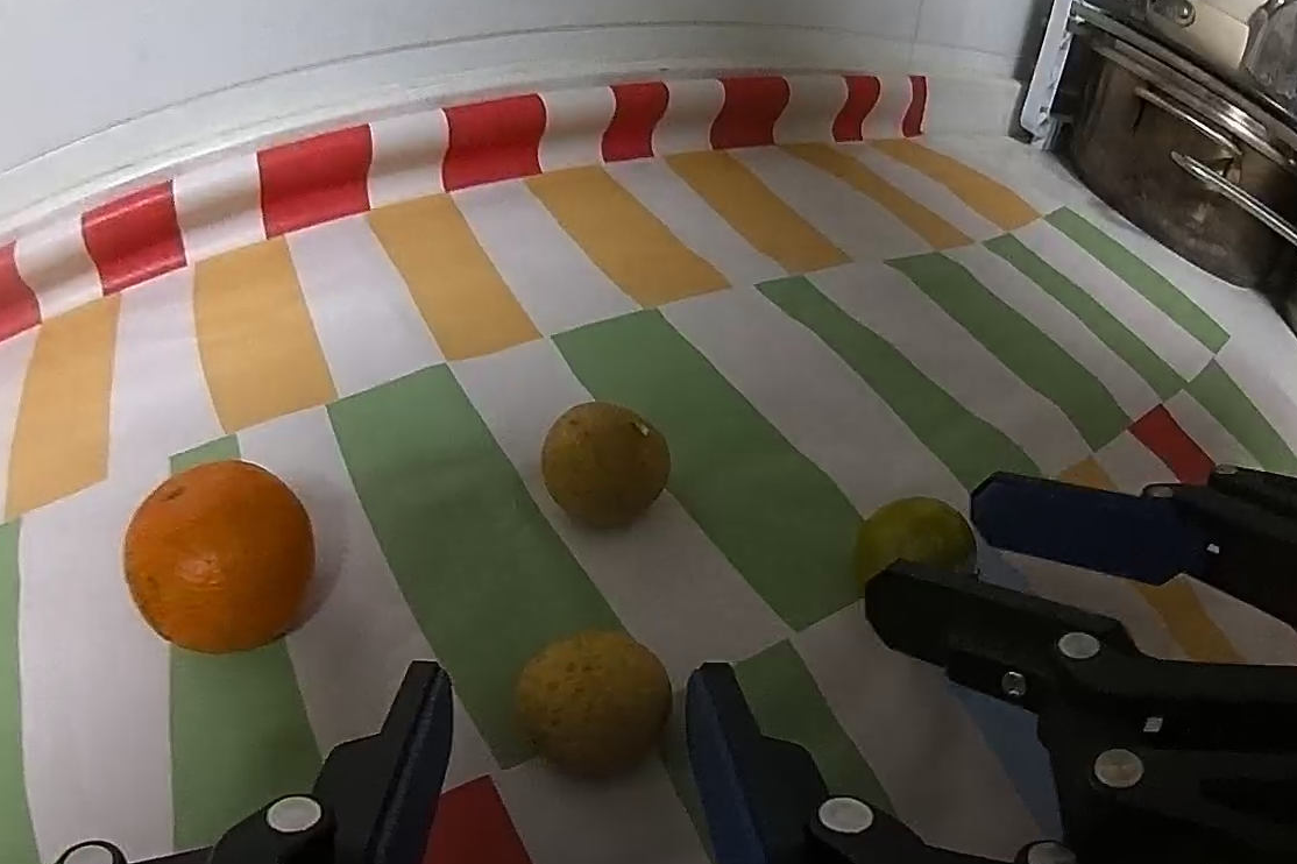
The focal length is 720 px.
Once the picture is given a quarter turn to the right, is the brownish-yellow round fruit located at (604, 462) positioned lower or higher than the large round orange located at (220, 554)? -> lower
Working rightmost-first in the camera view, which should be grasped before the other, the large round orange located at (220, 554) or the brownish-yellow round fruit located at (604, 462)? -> the brownish-yellow round fruit
